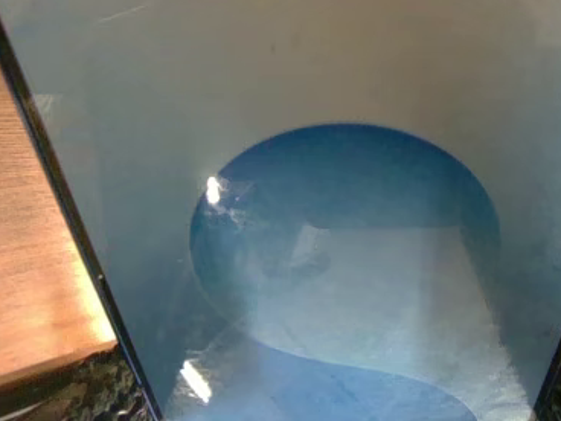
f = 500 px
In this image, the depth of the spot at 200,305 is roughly 80 mm.
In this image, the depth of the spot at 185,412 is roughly 94 mm.
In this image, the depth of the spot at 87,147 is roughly 68 mm.
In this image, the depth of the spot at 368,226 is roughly 70 mm.
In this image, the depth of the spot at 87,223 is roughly 74 mm.
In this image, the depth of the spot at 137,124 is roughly 66 mm.
